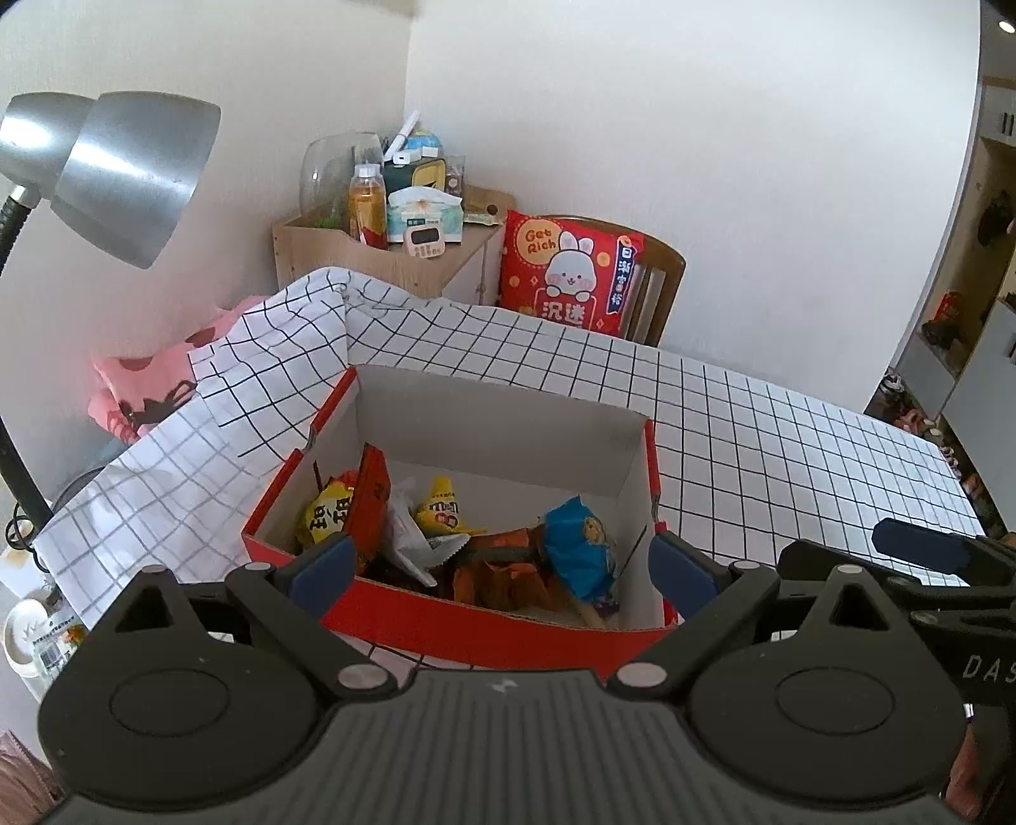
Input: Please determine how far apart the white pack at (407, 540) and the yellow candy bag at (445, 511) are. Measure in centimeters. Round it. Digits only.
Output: 4
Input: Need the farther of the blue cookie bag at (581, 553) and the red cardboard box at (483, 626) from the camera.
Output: blue cookie bag
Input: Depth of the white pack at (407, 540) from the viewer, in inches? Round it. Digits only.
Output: 13
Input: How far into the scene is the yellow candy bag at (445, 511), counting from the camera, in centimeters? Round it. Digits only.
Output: 36
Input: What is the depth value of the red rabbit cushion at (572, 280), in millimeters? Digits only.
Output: 1139
